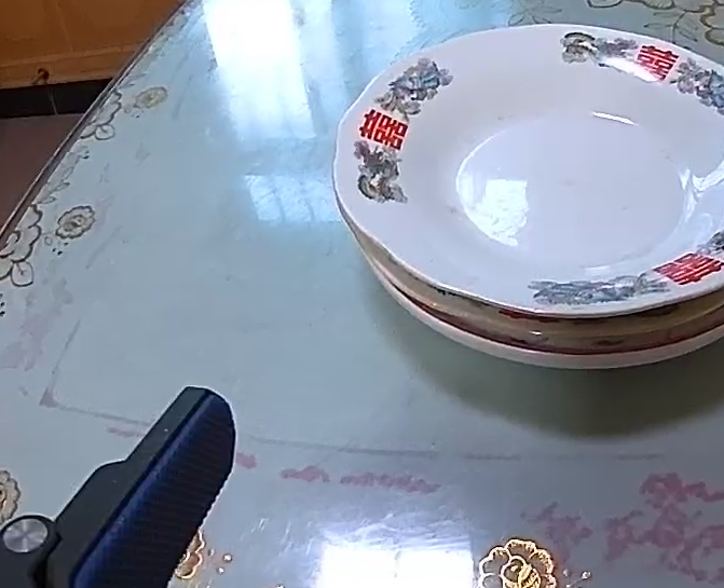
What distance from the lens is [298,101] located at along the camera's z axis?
397mm

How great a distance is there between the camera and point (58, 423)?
10.51 inches

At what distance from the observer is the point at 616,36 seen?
30.9 cm

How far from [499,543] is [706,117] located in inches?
8.23

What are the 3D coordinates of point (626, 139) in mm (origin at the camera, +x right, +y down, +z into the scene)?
(123, -71, 287)

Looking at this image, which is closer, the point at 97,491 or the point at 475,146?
the point at 97,491

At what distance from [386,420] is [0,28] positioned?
222.8 centimetres

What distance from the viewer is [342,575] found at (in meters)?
0.21

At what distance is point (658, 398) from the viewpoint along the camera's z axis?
0.23 meters

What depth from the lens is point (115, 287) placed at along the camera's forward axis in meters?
0.32

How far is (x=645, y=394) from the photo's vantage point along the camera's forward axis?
23.1cm

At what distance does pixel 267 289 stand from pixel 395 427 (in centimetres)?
9.3

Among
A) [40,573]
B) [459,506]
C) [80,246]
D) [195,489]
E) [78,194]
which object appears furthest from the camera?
[78,194]

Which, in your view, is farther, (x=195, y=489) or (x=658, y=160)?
(x=658, y=160)

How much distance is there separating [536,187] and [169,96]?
0.896ft

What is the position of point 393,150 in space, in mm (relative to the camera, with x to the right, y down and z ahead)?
(13, -61, 281)

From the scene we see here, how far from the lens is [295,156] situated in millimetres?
361

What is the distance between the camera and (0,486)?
9.82 inches

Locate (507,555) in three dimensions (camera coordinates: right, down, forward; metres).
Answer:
(0.044, 0.087, 0.204)

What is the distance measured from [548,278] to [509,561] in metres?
0.10

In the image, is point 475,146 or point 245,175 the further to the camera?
point 245,175

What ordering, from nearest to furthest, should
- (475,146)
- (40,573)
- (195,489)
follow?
(40,573) < (195,489) < (475,146)

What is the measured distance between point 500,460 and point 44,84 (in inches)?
88.13
